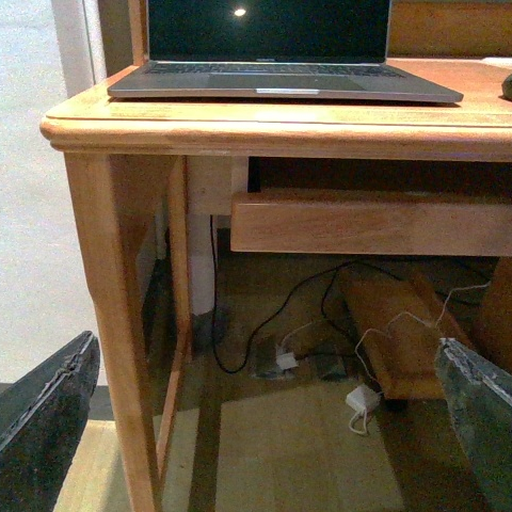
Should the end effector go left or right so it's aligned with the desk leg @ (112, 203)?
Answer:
left
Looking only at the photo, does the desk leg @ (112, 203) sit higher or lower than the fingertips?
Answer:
higher
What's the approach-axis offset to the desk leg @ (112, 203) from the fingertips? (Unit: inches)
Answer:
~10 inches
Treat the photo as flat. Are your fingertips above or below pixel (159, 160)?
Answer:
below
